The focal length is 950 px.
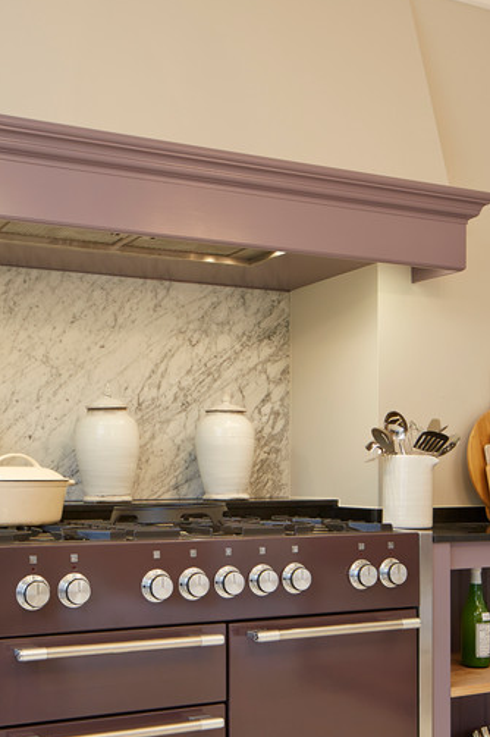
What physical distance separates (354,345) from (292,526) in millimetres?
763

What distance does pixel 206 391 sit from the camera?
122 inches

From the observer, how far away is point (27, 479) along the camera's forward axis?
2133 mm

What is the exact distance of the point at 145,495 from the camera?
2948mm

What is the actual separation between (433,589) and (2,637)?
116 cm

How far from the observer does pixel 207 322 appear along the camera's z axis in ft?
10.3

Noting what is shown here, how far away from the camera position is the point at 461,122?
3355 mm

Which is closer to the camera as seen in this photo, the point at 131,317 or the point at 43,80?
the point at 43,80

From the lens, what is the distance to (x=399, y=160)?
2.98 meters

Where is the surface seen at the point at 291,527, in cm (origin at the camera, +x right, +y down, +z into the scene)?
(12, 42, 251)

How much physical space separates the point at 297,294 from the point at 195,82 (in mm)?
864

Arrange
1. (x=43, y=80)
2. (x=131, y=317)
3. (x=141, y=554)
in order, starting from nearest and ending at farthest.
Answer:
(x=141, y=554), (x=43, y=80), (x=131, y=317)

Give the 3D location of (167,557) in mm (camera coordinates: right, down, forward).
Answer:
(-172, 424, 2103)

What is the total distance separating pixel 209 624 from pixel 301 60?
5.56 feet

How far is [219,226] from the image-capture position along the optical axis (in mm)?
2501

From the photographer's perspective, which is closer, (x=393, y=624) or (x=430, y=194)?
(x=393, y=624)

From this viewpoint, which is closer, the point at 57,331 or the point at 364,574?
the point at 364,574

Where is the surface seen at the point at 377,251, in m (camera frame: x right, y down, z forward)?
(0.37, -0.32, 2.75)

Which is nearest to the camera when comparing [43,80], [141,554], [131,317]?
[141,554]

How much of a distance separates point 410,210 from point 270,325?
0.67m

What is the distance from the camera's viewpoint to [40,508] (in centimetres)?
217

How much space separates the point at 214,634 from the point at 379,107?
1701 millimetres

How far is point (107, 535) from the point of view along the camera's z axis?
84.6 inches
